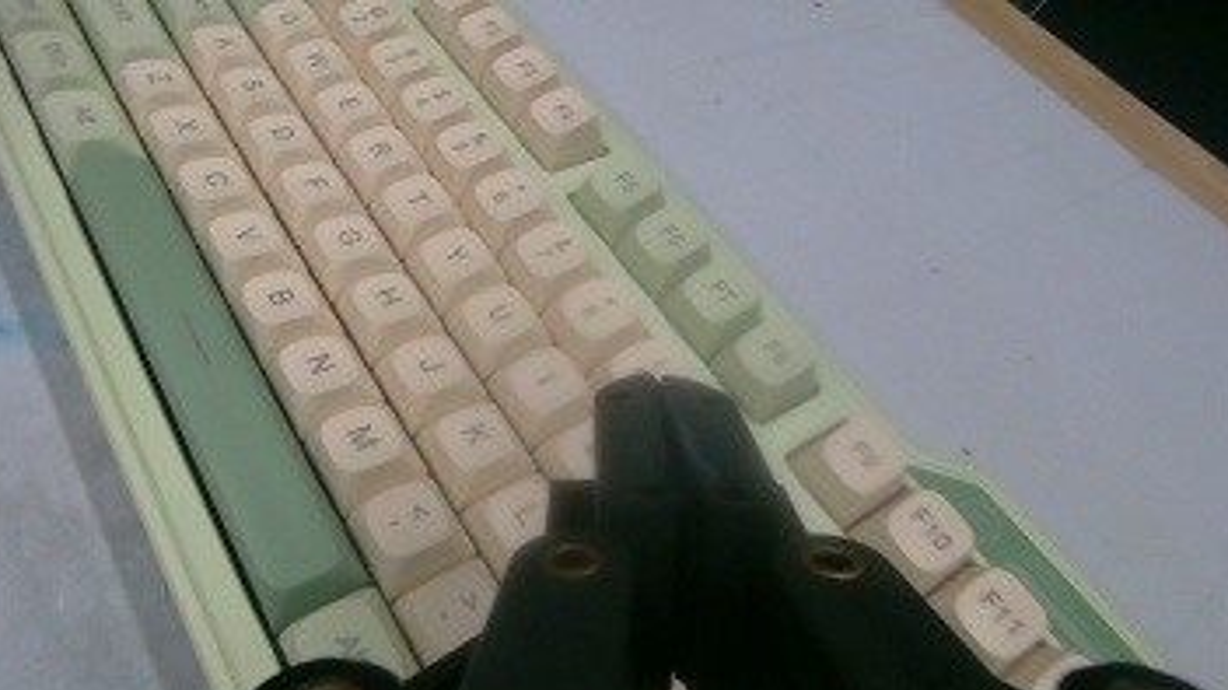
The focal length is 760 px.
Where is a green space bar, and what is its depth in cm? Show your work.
Pixel: (302, 569)
Endpoints: (166, 398), (250, 356)
Size in pixels = √((250 - 166)² + (398 - 356)²) = 94 px
True size ≈ 1.7 cm
Depth = focal length · true size / size in pixels = 760 · 1.7 / 94 = 13.7 cm
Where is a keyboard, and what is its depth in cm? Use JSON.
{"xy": [369, 246], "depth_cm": 16.6}
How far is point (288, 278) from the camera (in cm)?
15.8
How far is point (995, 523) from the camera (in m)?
0.16
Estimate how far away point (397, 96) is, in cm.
19.6
